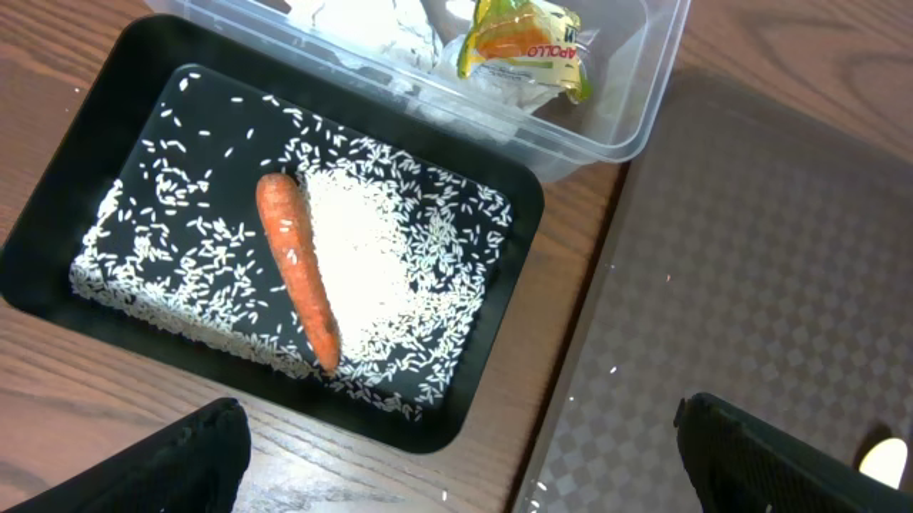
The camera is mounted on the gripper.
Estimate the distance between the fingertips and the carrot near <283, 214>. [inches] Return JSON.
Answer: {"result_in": 9}
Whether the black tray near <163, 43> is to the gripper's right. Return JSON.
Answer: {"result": false}
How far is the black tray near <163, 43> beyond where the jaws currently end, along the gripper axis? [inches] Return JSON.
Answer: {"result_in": 10}
